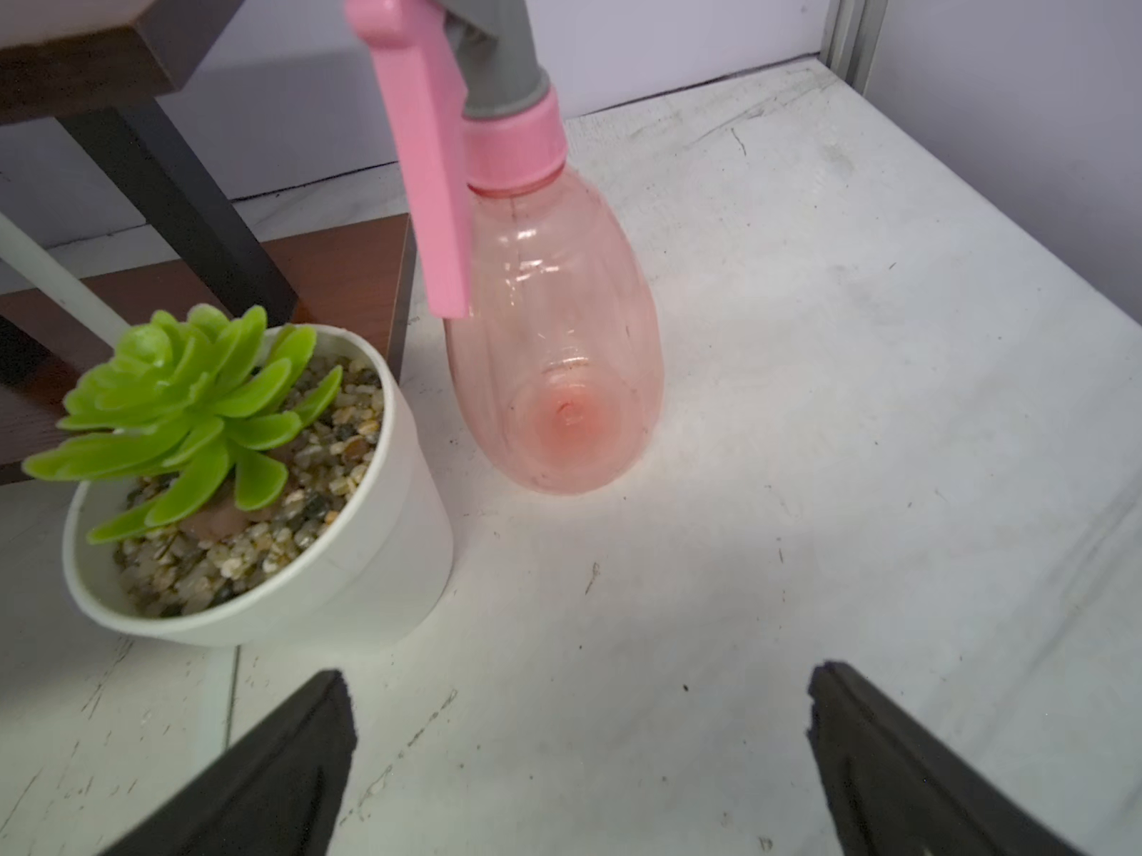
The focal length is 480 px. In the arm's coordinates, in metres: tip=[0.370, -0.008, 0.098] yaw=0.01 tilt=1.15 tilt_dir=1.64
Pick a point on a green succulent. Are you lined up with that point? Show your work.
Green succulent: at (344, 565)
Where the gripper would land if lowered vertically: (612, 750)
Offset right in the picture ≈ -0.061 m
Offset up in the picture ≈ 0.029 m
Picture right, in the arm's axes = (cos(yaw), sin(yaw)) = (cos(0.01), sin(0.01)) = (1.000, 0.010)
Picture up, in the arm's axes = (-sin(yaw), cos(yaw)) = (-0.010, 1.000)
Move = offset right × picture right + offset up × picture up = -0.061 × (1.000, 0.010) + 0.029 × (-0.010, 1.000) = (-0.061, 0.028) m
Goal = tip + move = (0.370, -0.008) + (-0.061, 0.028) = (0.309, 0.020) m
Length of the move = √((-0.061)² + 0.028²) = 0.067 m
Lined up (within 0.02 m)? 0.067 ≥ 0.02, so no
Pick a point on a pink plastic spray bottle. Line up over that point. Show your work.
Pink plastic spray bottle: at (558, 372)
Where the gripper would land if lowered vertically: (612, 750)
Offset right in the picture ≈ -0.008 m
Offset up in the picture ≈ 0.090 m
Picture right, in the arm's axes = (cos(yaw), sin(yaw)) = (cos(0.01), sin(0.01)) = (1.000, 0.010)
Picture up, in the arm's axes = (-sin(yaw), cos(yaw)) = (-0.010, 1.000)
Move = offset right × picture right + offset up × picture up = -0.008 × (1.000, 0.010) + 0.090 × (-0.010, 1.000) = (-0.009, 0.090) m
Goal = tip + move = (0.370, -0.008) + (-0.009, 0.090) = (0.361, 0.082) m
Length of the move = √((-0.009)² + 0.090²) = 0.090 m
Lined up before moving (within 0.02 m)? 0.090 ≥ 0.02, so no
